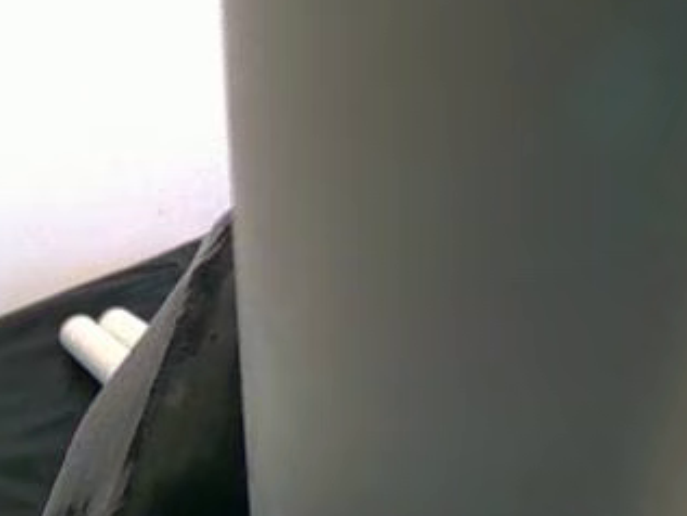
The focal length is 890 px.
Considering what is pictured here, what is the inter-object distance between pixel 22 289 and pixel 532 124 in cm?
79.0

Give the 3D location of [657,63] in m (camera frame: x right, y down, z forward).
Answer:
(0.016, -0.010, 0.043)

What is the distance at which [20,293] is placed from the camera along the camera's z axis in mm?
779

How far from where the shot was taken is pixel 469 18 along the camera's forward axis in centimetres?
4.4

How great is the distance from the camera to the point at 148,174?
34.53 inches

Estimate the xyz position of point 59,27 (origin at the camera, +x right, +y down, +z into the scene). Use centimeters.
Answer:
(-23.7, -19.4, 73.4)

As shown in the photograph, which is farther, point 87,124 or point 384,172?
point 87,124

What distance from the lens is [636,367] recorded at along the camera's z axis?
0.167 feet

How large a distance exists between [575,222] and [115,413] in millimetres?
40

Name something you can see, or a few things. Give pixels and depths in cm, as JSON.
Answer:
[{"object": "leg", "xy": [540, 191], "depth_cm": 4.7}]

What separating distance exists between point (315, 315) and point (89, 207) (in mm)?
800

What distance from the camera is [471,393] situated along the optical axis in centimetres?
5.4

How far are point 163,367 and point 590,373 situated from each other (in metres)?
0.03

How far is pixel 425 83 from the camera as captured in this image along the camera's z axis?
1.83 inches

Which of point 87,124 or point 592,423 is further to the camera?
point 87,124

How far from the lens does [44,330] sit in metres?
0.69

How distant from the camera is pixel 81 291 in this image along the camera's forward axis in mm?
755
